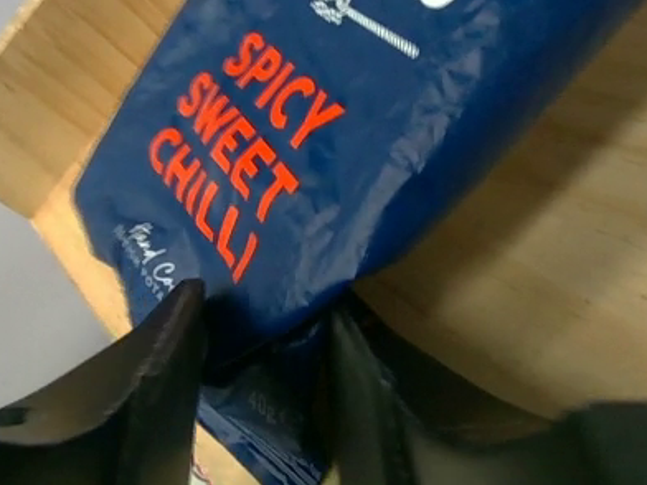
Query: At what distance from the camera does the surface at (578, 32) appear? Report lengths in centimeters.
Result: 10.4cm
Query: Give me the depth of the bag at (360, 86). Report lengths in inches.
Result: 4.7in
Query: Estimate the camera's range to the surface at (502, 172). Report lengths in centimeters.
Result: 15.6cm
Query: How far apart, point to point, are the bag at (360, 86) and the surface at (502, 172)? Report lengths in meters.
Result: 0.052m
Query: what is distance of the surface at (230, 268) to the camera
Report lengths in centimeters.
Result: 13.3cm
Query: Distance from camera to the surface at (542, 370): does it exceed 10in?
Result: no
